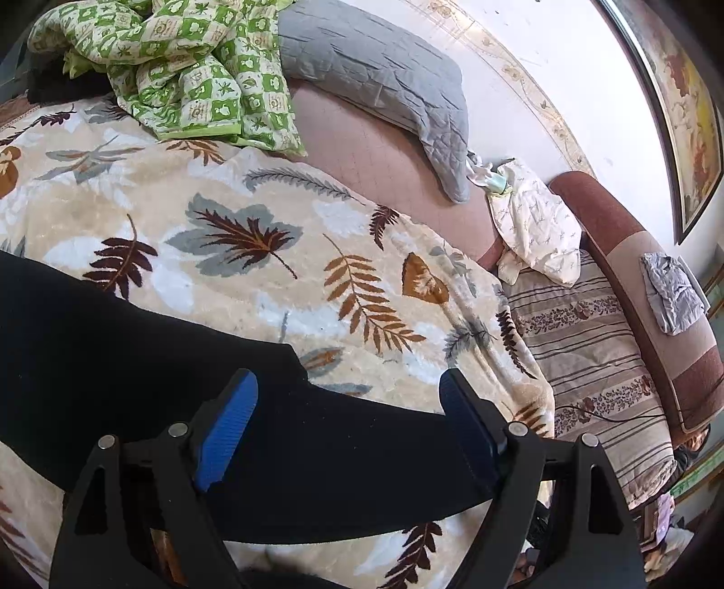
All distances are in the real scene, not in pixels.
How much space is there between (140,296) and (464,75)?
93.1 cm

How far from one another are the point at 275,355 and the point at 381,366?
0.429 feet

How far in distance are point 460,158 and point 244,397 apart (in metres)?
0.583

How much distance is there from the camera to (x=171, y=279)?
0.212 meters

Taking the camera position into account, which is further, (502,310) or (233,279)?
(502,310)

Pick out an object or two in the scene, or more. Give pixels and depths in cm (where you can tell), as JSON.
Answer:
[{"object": "black pants", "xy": [135, 344], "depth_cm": 14.9}, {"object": "striped floral sheet", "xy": [588, 344]}, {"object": "white wall", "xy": [565, 68]}, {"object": "pale printed cloth", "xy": [534, 226], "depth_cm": 62.7}, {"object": "bare pinkish mattress cover", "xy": [375, 150], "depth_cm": 52.7}, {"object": "cream plush blanket", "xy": [271, 271], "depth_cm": 29.0}]

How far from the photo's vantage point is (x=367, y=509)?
0.178 metres

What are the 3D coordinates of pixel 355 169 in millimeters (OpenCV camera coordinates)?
(17, -268, 546)

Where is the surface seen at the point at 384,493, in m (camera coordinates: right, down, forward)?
(0.032, 0.169, 0.194)

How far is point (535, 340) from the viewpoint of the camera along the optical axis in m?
0.566

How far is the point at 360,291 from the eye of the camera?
1.190 ft

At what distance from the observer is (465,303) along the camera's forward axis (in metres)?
0.489

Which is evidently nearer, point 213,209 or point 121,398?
point 121,398

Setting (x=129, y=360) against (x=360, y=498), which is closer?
(x=129, y=360)

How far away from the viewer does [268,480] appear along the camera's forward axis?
0.509 feet

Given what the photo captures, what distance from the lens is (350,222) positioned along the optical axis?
0.446m

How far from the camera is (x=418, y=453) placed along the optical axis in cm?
23.8

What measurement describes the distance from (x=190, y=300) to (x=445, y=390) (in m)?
0.210
